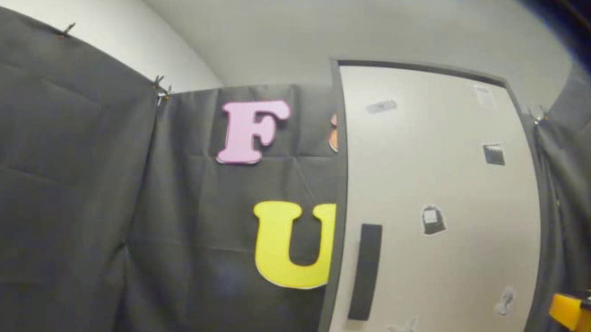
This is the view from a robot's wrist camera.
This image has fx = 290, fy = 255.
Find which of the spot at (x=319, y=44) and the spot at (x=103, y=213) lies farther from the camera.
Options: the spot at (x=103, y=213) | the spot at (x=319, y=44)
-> the spot at (x=319, y=44)
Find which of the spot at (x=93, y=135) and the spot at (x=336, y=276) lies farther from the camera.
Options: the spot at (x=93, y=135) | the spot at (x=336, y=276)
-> the spot at (x=93, y=135)
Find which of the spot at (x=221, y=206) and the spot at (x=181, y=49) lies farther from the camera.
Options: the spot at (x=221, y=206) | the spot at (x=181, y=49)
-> the spot at (x=181, y=49)
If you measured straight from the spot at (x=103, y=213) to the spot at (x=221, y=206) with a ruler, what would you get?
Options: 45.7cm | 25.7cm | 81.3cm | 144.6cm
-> 45.7cm
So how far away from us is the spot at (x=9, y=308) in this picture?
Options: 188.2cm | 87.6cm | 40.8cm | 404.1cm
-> 40.8cm
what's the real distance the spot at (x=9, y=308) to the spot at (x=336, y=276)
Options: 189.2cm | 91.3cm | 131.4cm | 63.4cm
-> 91.3cm
